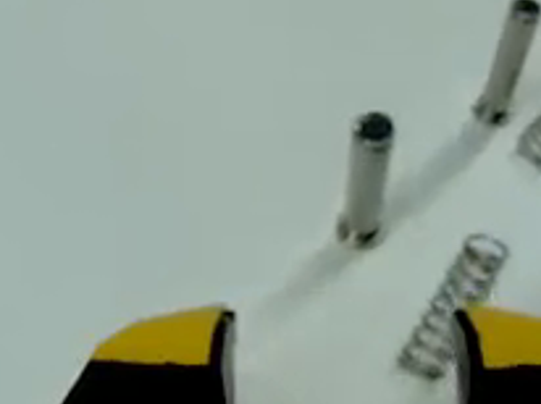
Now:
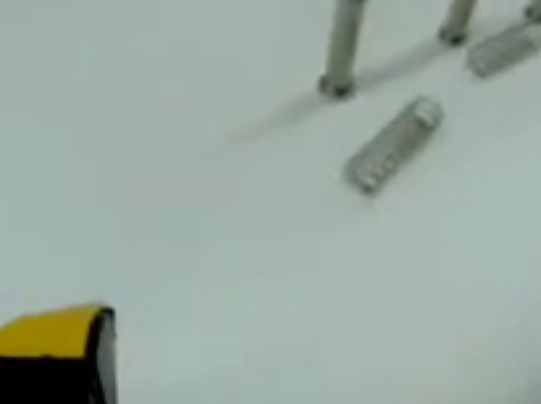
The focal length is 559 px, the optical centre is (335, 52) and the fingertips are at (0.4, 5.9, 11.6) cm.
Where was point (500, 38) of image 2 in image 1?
out of view
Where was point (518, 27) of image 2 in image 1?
out of view
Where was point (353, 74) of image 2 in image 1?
[380, 218]
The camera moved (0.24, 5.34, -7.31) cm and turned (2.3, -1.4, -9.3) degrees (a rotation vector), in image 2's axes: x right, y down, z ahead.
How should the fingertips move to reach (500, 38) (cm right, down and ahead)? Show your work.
Match in image 1: out of view, so can't triangulate
Depth by eye: about 28.7 cm
Right of the camera: about 8.7 cm
Down from the camera: about -0.8 cm
Offset = (right, down, depth) - fingertips = (8.7, -0.8, 28.7) - (0.4, 5.9, 11.6) = (8.3, -6.7, 17.1) cm
Would the fingertips close on that exact spot? no
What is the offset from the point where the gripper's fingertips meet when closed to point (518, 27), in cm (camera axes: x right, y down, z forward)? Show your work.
Match in image 1: out of view, so can't triangulate
Depth by eye: about 29.6 cm
Right of the camera: about 10.1 cm
Down from the camera: about -1.4 cm
Offset = (right, down, depth) - fingertips = (10.1, -1.4, 29.6) - (0.4, 5.9, 11.6) = (9.7, -7.3, 18.0) cm
Would the fingertips close on that exact spot? no
